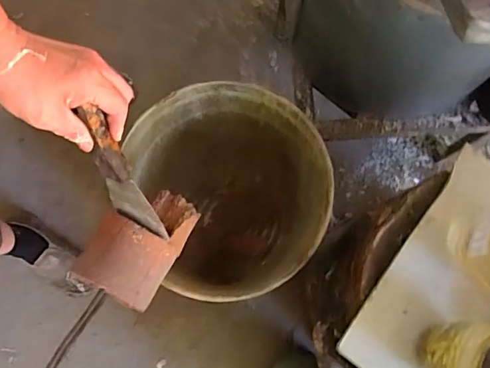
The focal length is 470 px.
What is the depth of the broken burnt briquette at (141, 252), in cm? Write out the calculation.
Edge pixels: (168, 190), (106, 292)
True size ≈ 13.7 cm
Apparent size = √((168 − 106)² + (292 − 190)²) = 119 px
Distance from the camera = focal length × true size / apparent size = 470 × 13.7 / 119 = 54.1 cm
